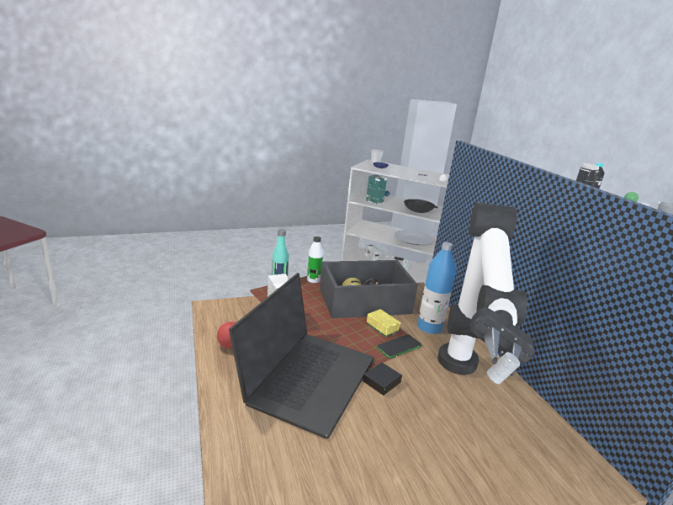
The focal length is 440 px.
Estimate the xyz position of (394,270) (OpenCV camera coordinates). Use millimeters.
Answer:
(227, 70, 1688)

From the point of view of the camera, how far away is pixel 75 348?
220.0cm

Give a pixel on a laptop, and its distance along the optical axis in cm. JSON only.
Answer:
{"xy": [294, 364], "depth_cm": 123.3}

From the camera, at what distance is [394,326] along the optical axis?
142.9 cm

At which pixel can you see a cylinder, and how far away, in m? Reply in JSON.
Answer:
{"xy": [503, 368], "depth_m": 0.836}

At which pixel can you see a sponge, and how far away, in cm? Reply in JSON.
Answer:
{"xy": [383, 322], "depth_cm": 142.6}

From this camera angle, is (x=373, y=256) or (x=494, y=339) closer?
(x=494, y=339)

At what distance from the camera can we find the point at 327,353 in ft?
4.236

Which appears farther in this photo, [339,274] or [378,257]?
[378,257]

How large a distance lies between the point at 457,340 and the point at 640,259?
19.87 inches

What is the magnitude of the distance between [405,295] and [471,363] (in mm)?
340

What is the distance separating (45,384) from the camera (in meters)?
1.963

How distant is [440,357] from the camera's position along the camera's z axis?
1.310 meters

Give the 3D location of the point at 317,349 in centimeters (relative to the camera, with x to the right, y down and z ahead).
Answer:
(-5.7, 29.1, 130.5)

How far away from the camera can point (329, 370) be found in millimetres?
1224

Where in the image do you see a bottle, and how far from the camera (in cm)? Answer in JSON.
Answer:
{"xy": [315, 261], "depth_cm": 167.5}

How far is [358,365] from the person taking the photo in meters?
1.257

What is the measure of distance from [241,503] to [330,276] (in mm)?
792

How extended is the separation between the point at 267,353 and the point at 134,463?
91.3 cm

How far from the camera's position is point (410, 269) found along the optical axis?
2.891 m
